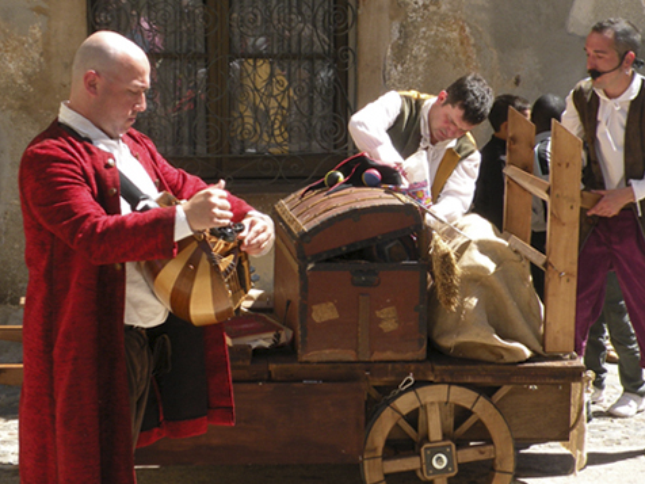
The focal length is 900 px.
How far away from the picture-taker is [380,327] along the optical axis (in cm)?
304

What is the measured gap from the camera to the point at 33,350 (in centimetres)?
254

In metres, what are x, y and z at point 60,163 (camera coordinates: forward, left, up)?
(2.43, 0.71, 0.21)

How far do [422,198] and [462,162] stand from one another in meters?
0.38

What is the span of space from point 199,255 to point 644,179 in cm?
201

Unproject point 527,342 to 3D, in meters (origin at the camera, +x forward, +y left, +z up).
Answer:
(3.16, -0.72, -0.35)

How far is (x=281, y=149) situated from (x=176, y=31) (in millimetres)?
948

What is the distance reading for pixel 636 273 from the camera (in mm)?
3775

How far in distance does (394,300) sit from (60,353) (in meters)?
1.11

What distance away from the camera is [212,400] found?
9.48 ft

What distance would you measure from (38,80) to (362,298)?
3.13 meters

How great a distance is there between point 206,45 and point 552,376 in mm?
3259

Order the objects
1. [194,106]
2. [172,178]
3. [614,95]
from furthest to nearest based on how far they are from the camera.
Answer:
[194,106] > [614,95] > [172,178]

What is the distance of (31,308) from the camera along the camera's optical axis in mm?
2550

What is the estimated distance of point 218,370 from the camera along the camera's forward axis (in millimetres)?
2871

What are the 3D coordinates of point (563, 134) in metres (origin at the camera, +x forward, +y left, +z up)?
(3.12, -0.83, 0.37)

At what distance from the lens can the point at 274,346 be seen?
3.18 meters

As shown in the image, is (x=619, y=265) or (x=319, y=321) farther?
(x=619, y=265)

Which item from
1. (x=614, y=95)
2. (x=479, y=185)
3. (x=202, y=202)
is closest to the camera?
(x=202, y=202)

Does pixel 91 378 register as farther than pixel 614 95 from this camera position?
No

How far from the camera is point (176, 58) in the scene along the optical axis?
546 centimetres

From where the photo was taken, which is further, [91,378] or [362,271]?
[362,271]

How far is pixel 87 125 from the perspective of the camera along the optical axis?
2.57m
